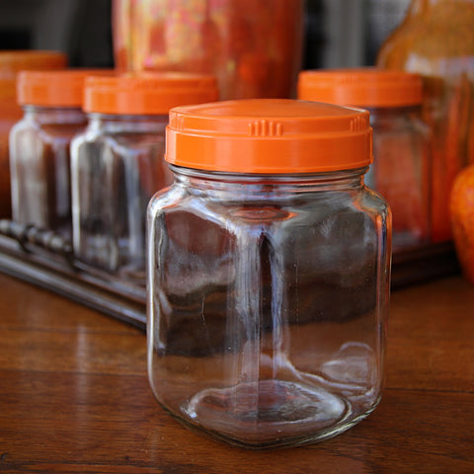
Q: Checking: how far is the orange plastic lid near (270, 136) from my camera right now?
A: 45.4cm
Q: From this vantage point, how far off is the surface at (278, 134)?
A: 45.4cm
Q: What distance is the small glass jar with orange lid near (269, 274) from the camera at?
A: 51.3cm
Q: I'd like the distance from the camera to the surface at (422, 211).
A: 71.0cm
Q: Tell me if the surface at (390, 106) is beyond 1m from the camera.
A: no
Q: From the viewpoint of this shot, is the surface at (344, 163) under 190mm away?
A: no
